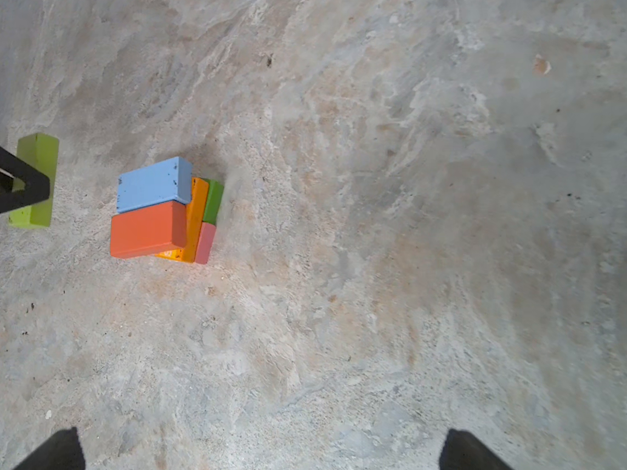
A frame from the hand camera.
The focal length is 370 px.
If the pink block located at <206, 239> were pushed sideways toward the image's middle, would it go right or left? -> Right.
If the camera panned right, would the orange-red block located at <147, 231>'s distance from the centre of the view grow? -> Yes.
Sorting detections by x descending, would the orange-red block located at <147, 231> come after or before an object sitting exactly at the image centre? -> After.
